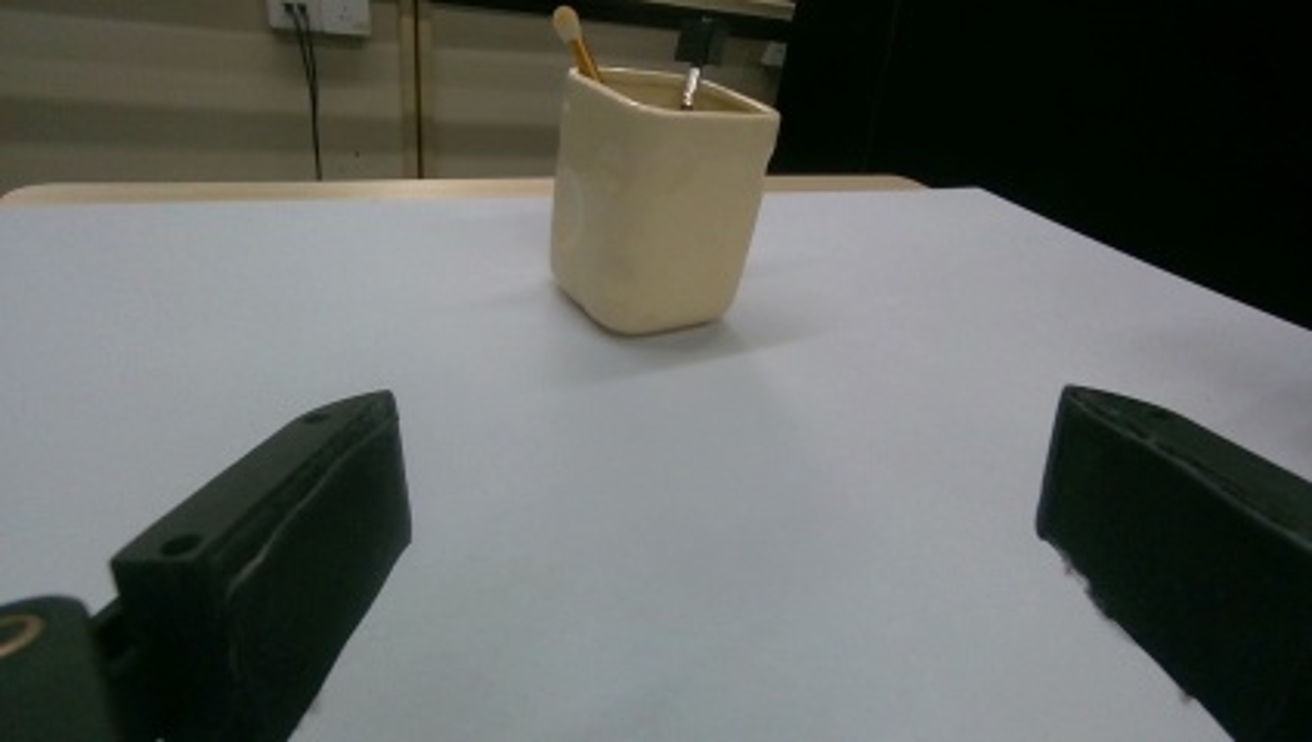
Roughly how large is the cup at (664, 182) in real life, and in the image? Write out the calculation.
Physical span ≈ 13.6 cm
Opposite edges: (650, 332), (674, 77)
Apparent span = √((674 − 650)² + (332 − 77)²) = 256 px
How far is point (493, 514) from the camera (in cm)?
22.3
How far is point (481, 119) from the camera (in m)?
1.492
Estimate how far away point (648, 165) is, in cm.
27.9
